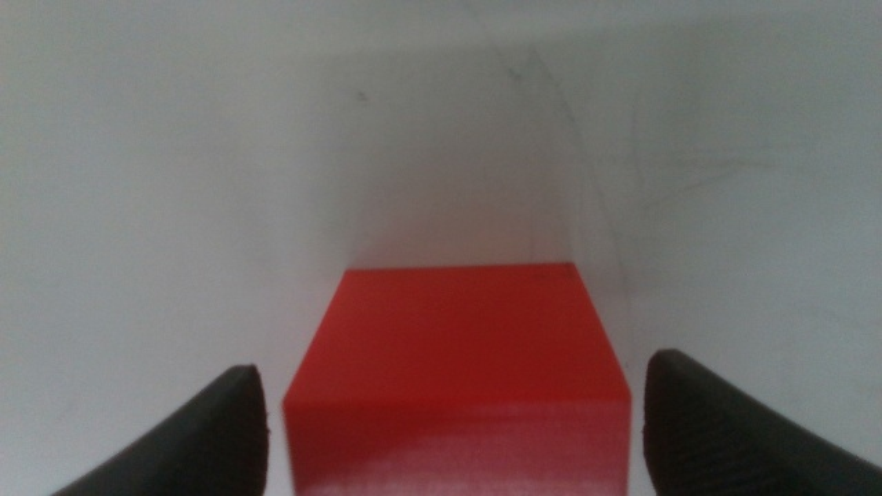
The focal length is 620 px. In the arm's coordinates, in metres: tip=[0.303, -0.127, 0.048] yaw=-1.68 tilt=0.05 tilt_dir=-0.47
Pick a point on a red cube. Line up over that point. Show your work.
Red cube: pixel (462, 365)
Spot straight below the gripper: (461, 410)
Gap right in the picture ~ 0.000 m
Gap up in the picture ~ 0.013 m
Picture right, in the arm's axes = (cos(yaw), sin(yaw)) = (cos(-1.68), sin(-1.68)) = (-0.109, -0.994)
Picture up, in the arm's axes = (-sin(yaw), cos(yaw)) = (0.994, -0.109)
Move = gap right * picture right + gap up * picture up = 0.000 * (-0.109, -0.994) + 0.013 * (0.994, -0.109) = (0.013, -0.001) m
Target = tip + move = (0.303, -0.127) + (0.013, -0.001) = (0.316, -0.128) m
Length of the move = sqrt(0.013**2 + (-0.001)**2) = 0.013 m
Lined up before moving (within 0.02 m)? 0.013 < 0.02, so yes
